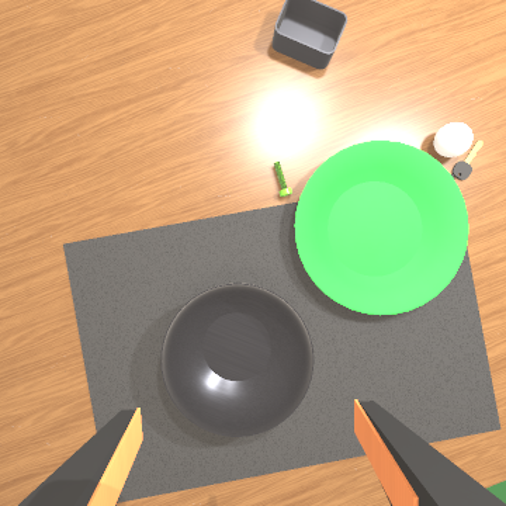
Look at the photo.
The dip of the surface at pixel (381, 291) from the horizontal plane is 26 degrees.
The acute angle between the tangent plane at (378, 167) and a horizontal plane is 25 degrees.
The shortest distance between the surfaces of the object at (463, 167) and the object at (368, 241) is 1 in.
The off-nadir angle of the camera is 3 degrees.
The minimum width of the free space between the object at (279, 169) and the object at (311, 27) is 5 in.
